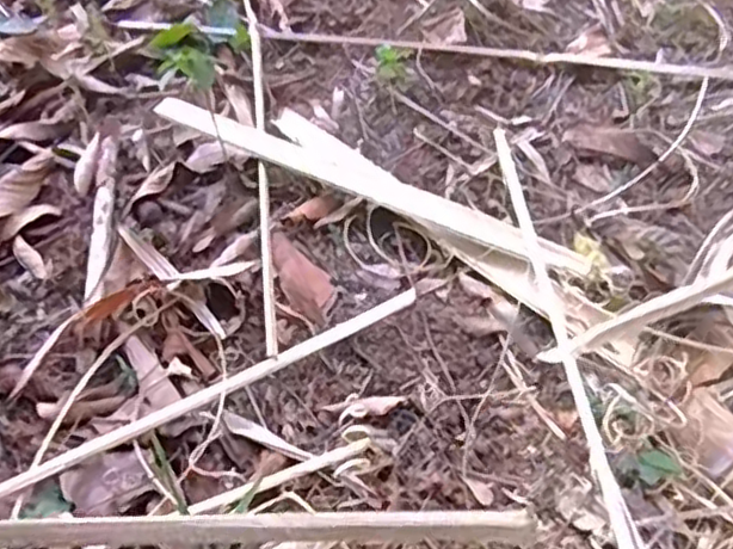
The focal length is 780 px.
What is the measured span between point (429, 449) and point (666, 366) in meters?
0.201

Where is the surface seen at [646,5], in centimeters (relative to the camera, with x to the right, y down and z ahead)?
(32.6, -31.4, 92.4)

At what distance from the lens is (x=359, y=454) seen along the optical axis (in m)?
0.577

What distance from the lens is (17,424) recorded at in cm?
63.1

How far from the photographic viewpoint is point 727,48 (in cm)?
86.8

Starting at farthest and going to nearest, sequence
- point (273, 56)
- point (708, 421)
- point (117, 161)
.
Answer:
point (273, 56)
point (117, 161)
point (708, 421)

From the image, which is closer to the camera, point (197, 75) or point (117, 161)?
point (197, 75)

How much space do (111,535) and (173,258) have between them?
453 mm

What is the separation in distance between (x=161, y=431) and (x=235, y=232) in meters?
0.213

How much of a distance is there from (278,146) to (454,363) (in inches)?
11.17

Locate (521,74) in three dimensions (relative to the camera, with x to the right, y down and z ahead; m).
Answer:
(0.170, -0.220, 0.868)

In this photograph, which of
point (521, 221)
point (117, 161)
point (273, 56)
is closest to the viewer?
point (521, 221)

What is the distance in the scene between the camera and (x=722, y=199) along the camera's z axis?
28.96 inches

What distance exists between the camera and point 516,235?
28.04 inches

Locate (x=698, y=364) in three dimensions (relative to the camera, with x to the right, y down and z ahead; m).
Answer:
(0.263, 0.071, 0.620)

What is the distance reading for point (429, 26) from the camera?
0.915 metres

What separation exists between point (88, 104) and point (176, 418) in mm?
439

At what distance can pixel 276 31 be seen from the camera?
0.916 metres

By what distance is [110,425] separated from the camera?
622mm

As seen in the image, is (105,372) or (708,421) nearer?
(708,421)

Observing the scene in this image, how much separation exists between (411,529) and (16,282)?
21.50 inches

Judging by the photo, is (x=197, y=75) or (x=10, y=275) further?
(x=10, y=275)

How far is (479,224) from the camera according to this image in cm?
72.2
